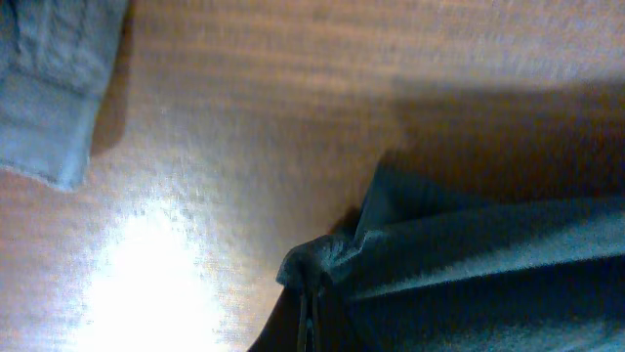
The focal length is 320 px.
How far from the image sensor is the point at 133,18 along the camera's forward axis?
10.9cm

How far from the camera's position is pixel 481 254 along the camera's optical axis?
13.8cm

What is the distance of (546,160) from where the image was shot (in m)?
0.127

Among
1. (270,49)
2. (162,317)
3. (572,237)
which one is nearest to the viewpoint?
(270,49)

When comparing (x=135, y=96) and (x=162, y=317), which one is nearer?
(x=135, y=96)

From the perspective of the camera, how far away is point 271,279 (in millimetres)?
163

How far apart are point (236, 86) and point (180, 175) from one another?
0.157ft

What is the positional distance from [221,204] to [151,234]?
0.134 ft

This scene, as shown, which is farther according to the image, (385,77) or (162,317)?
(162,317)

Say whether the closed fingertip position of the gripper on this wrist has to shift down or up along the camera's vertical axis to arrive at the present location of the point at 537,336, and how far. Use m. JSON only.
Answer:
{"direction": "down", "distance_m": 0.041}

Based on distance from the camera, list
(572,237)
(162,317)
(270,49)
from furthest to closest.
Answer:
(162,317)
(572,237)
(270,49)

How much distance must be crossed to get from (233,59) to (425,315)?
0.449 feet

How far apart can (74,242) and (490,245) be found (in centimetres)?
19.7

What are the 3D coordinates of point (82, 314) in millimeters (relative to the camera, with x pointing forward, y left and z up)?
(181, 133, -79)

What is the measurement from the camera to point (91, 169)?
5.41 inches

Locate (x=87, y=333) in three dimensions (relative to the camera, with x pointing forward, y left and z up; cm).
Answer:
(18.9, 13.6, -9.5)

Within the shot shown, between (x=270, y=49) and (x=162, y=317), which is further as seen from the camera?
(x=162, y=317)

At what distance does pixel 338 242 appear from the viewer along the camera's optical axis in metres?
0.142

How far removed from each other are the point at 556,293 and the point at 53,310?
265 mm

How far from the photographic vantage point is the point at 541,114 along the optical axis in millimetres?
119

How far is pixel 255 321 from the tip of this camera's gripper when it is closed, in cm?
10.1

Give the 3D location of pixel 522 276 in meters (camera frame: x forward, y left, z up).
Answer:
(0.143, -0.095, -0.045)

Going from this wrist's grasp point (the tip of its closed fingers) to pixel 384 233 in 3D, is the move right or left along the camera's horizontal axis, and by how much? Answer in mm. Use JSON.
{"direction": "right", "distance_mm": 32}

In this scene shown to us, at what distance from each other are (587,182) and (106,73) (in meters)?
0.191

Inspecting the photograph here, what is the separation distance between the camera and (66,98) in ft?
0.352

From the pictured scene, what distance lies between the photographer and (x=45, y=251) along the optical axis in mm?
161

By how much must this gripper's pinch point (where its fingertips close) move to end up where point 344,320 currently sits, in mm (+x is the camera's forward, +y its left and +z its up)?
(-30, -7, 4)
